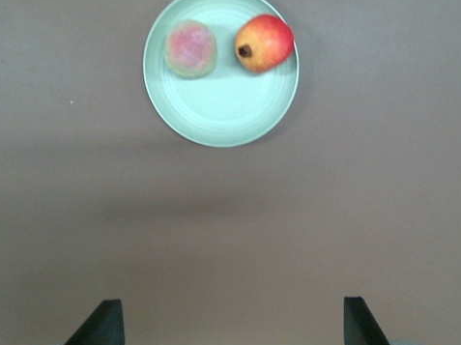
Input: The fruit at pixel [266, 40] — how wide is it in reality? Use centimetres. Reply in plain English.
Output: I'd put it at 7.8 centimeters.
Input: how far away is the fruit at pixel [266, 40] from the camera in this shot
Use centimetres. Reply in plain English.
Output: 48.3 centimeters, roughly.
